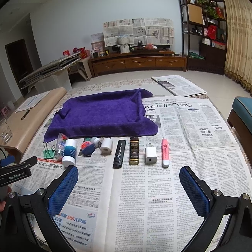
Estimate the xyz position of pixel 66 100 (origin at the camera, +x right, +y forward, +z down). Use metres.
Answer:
(-0.328, 0.598, -0.148)

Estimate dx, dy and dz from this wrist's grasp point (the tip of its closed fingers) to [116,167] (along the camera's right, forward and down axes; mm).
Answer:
(-26, 140, 54)

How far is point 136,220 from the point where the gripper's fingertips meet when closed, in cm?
14.2

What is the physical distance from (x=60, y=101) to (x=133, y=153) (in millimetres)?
546

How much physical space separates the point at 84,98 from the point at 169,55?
203.0 cm

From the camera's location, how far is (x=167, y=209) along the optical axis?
0.588ft

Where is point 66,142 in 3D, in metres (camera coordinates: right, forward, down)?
(-0.169, 0.306, 0.045)

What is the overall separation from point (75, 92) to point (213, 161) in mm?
731

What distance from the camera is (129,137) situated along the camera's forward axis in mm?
331

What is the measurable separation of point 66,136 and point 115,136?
162 mm

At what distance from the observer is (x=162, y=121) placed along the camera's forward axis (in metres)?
0.362

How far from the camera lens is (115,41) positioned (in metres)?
1.783

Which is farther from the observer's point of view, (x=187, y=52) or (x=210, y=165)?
(x=187, y=52)

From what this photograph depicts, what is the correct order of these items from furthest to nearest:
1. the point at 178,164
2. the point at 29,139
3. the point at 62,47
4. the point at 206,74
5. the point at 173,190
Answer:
1. the point at 62,47
2. the point at 206,74
3. the point at 29,139
4. the point at 178,164
5. the point at 173,190

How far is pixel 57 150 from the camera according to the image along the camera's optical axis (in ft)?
0.960

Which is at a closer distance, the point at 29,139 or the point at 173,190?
the point at 173,190

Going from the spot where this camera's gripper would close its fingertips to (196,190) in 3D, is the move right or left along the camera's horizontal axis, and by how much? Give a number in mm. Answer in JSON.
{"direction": "right", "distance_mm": 48}

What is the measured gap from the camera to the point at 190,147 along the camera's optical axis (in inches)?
10.83

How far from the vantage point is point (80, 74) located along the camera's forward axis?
7.087 feet

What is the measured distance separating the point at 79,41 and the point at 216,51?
2.880 meters

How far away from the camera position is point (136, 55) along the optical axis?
189.8 centimetres

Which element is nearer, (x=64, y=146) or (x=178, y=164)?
(x=178, y=164)

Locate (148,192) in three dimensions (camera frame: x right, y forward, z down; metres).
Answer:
(0.046, 0.212, 0.136)

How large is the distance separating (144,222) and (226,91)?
2.096m

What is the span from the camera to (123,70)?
6.830 feet

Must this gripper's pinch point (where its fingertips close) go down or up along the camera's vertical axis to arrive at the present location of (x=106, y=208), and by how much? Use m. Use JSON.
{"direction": "down", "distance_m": 0.121}

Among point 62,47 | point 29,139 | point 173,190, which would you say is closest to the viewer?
point 173,190
